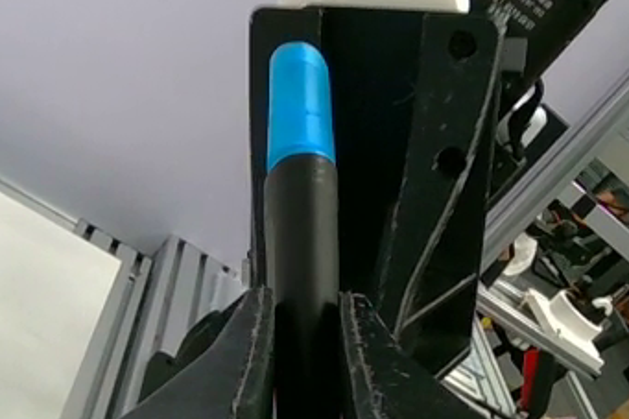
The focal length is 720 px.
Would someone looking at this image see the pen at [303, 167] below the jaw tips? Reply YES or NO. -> NO.
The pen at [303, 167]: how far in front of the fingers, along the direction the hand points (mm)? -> 30 millimetres.
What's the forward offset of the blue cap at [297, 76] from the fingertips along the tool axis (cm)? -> 6.1 centimetres.
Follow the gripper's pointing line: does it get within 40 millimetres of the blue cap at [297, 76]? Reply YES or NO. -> YES.
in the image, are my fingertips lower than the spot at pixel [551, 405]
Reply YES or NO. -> NO.
